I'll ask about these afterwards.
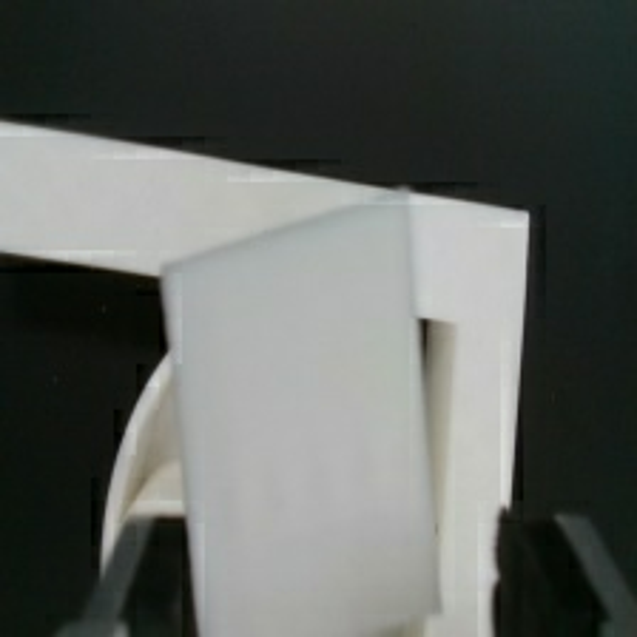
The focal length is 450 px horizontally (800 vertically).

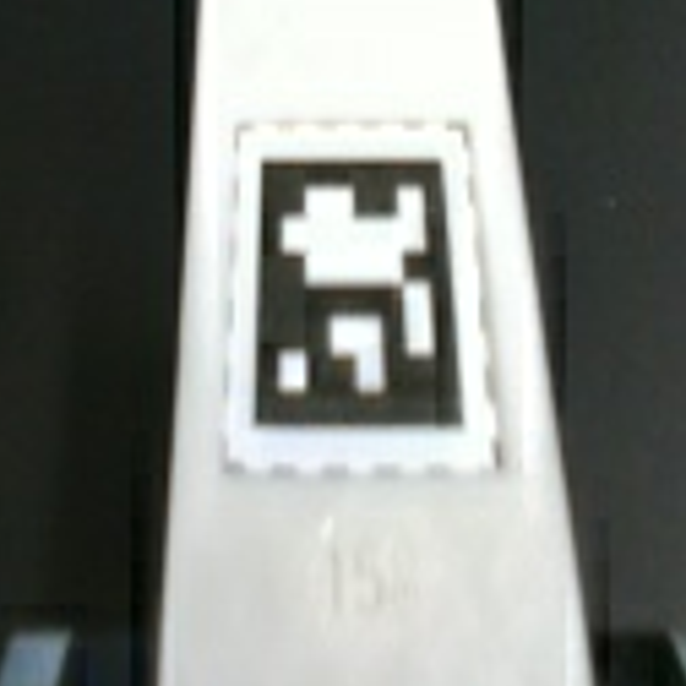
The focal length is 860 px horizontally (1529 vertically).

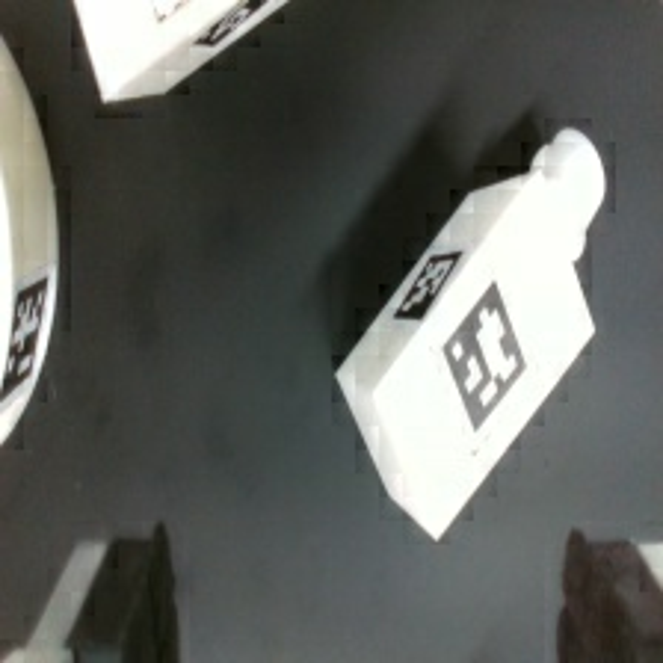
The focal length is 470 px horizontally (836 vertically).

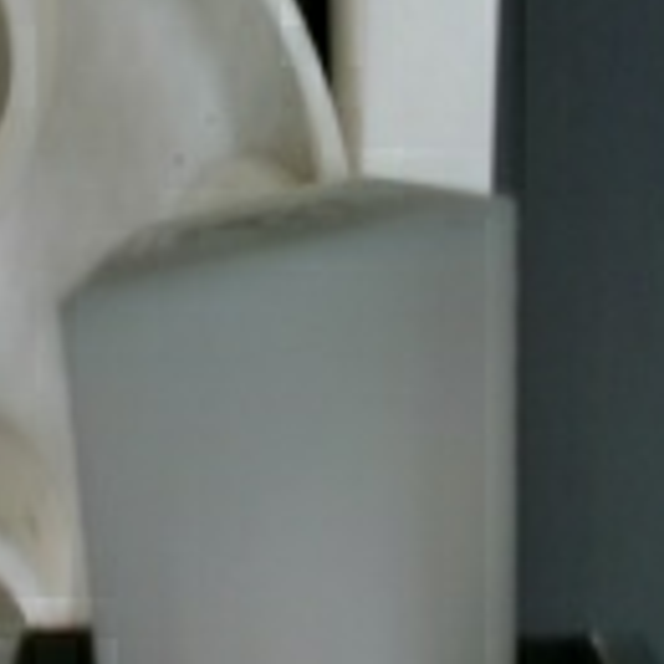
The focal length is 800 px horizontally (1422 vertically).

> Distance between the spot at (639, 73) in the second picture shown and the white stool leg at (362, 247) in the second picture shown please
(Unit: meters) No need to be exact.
0.09
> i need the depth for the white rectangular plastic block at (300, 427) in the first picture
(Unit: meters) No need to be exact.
0.06
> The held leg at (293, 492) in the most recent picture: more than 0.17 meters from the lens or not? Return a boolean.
False
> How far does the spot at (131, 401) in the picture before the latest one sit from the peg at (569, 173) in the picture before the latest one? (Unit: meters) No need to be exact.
0.16
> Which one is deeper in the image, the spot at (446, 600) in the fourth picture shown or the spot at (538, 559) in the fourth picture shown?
spot at (538, 559) in the fourth picture shown
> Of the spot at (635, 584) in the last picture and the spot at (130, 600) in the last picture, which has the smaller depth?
spot at (130, 600) in the last picture
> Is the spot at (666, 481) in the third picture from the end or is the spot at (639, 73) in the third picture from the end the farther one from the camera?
spot at (639, 73) in the third picture from the end
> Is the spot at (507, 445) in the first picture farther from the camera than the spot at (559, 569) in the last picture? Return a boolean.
False
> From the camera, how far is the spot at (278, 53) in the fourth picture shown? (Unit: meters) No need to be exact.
0.13
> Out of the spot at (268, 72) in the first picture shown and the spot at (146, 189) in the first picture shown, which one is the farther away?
spot at (268, 72) in the first picture shown
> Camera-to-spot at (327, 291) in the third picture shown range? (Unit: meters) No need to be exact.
0.17
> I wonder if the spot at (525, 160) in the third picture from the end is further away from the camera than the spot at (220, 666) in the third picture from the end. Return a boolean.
True
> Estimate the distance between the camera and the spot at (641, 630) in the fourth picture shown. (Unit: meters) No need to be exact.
0.20
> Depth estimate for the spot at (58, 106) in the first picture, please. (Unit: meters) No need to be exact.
0.15
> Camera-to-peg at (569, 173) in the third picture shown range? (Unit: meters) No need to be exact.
0.16
